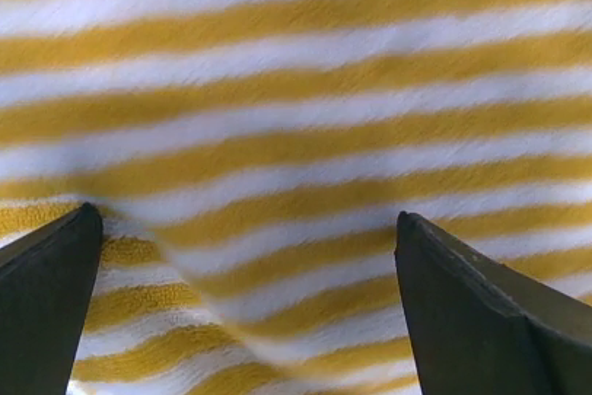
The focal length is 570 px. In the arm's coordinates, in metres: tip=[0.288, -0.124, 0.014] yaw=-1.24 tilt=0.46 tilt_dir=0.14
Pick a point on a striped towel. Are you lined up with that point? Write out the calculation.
Striped towel: pixel (260, 26)
Where the gripper would land: (245, 212)
Gap right in the image ≈ 0.004 m
Gap up in the image ≈ 0.051 m
Image right, in the arm's axes = (cos(yaw), sin(yaw)) = (cos(-1.24), sin(-1.24)) = (0.325, -0.946)
Image up, in the arm's axes = (-sin(yaw), cos(yaw)) = (0.946, 0.325)
Move = gap right * image right + gap up * image up = 0.004 * (0.325, -0.946) + 0.051 * (0.946, 0.325) = (0.050, 0.013) m
Target = tip + move = (0.288, -0.124) + (0.050, 0.013) = (0.338, -0.111) m
Length of the move = sqrt(0.050^2 + 0.013^2) = 0.052 m
Lined up (within 0.02 m)? 0.052 >= 0.02, so no
